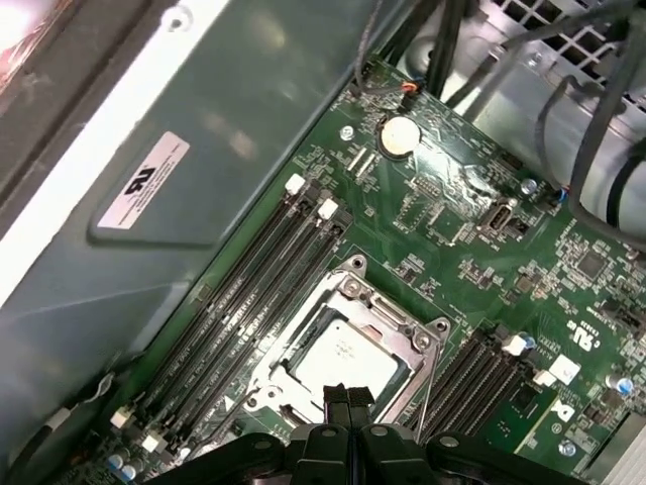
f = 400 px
Question: Say the depth of pixel [437, 402]. I need it in centimetres. Digits only.
Answer: 21.0

Question: Tell me the distance between the camera and pixel [488, 400]. I need it in centimetres. Digits only.
Answer: 20.8

Question: the silvery cpu cover at [355, 301] or pixel [116, 177] nearer to camera
Answer: pixel [116, 177]

Question: Find the distance between pixel [437, 402] and pixel [460, 345]. I need it in centimetres. Digits only.
Answer: 3.3

Question: How far away from the viewer does pixel [293, 180] sit? I need it in centimetres. Digits only.
Answer: 19.7

Question: Pixel [460, 345] is how far from the camera? I need it in centimetres. Digits only.
Answer: 21.2

Question: please estimate depth for pixel [263, 401]
I need it in centimetres. Digits only.
Answer: 21.1

Question: Give me the range from the camera to pixel [151, 353]. I need it in centimetres. Digits only.
Answer: 21.6

